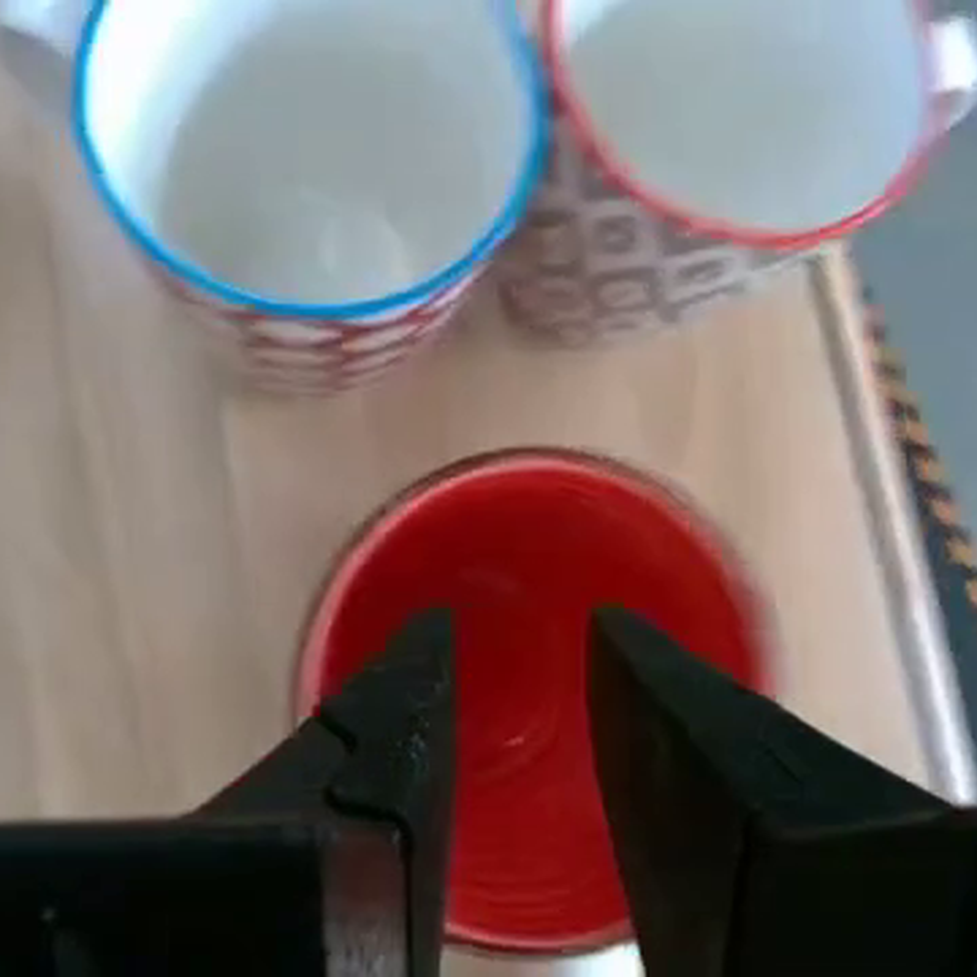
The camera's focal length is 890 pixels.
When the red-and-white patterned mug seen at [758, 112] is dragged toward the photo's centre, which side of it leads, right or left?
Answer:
Left.
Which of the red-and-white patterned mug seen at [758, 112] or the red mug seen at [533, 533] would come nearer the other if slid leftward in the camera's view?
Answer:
The red-and-white patterned mug.
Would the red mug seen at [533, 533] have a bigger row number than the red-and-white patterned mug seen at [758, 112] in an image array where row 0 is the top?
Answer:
Yes.
